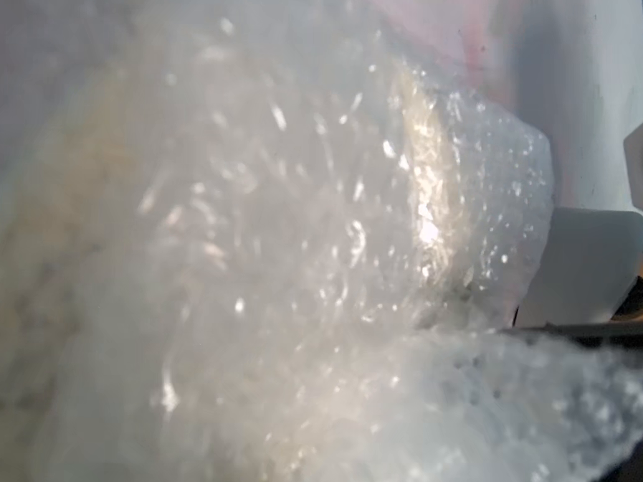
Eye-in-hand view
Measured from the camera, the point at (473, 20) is 167mm away.
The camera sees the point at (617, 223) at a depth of 234mm.
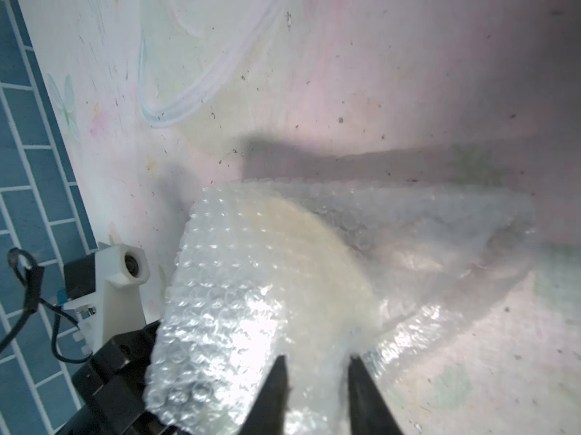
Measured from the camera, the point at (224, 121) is 196mm away.
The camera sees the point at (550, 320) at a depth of 99mm.
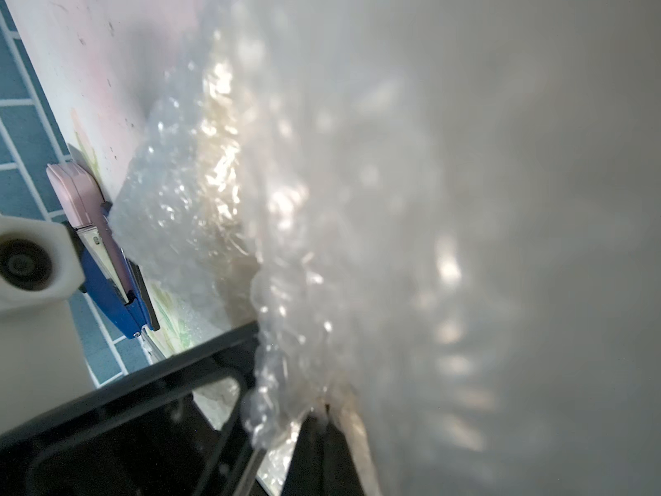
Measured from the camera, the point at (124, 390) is 68mm away.
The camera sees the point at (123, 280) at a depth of 282mm.
